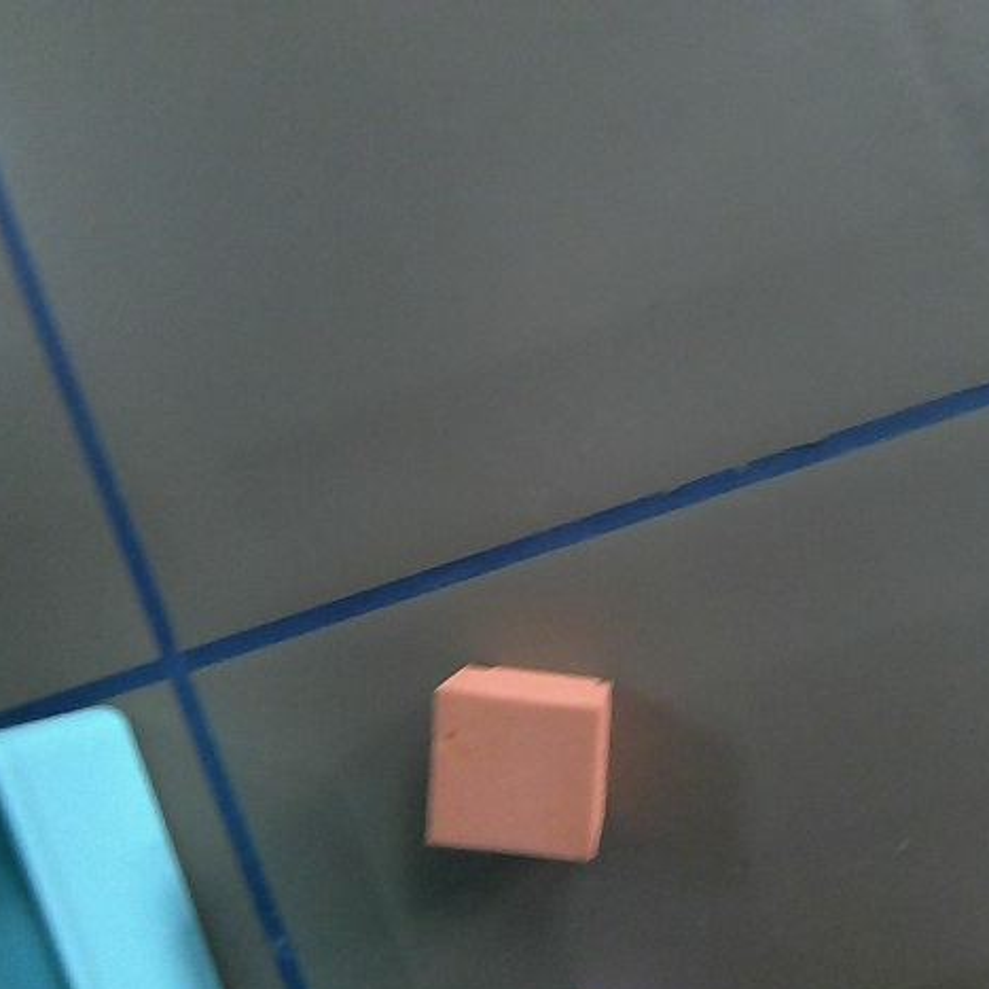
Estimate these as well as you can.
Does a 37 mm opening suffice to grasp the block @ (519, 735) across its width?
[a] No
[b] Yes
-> a
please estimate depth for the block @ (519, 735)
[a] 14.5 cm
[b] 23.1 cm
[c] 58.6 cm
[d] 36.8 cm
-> d
